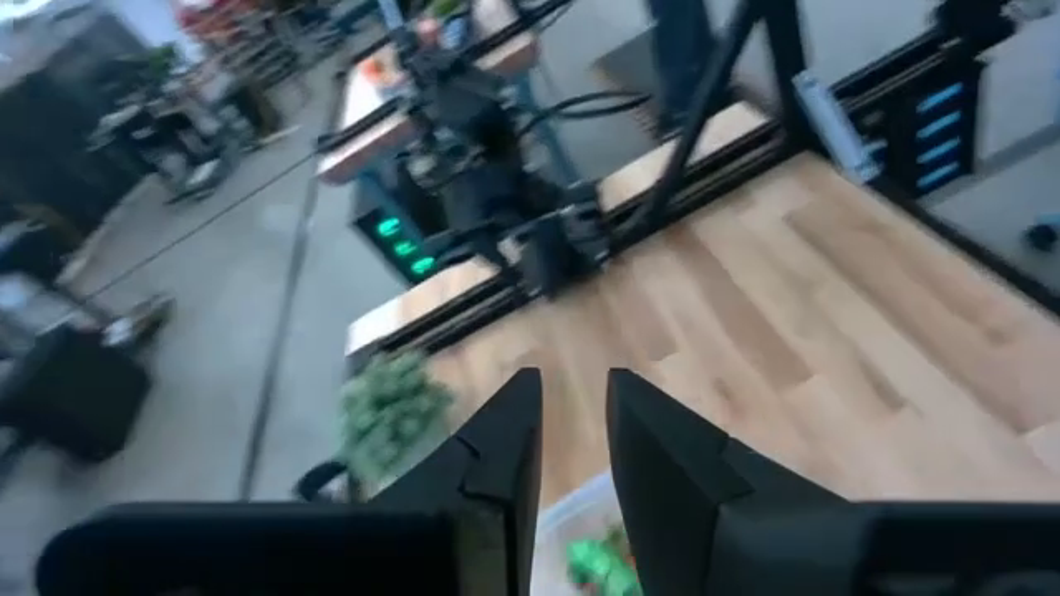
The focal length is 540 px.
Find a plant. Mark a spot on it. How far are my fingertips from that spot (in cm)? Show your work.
Where the fingertips would meet: at (584, 397), depth ≈ 11.0 cm
Plant: at (395, 399), depth ≈ 61.1 cm
Forward = object depth - fingertip depth = 61.1 - 11.0 = 50.1 cm
Right of the fingertips ≈ -16.9 cm
Down from the fingertips ≈ 9.0 cm
Total distance = sqrt(forward^2 + right^2 + down^2) = sqrt(50.1^2 + (-16.9)^2 + 9.0^2) = 53.6 cm
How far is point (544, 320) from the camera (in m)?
0.773
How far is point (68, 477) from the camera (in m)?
3.039
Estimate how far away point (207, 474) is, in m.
2.433
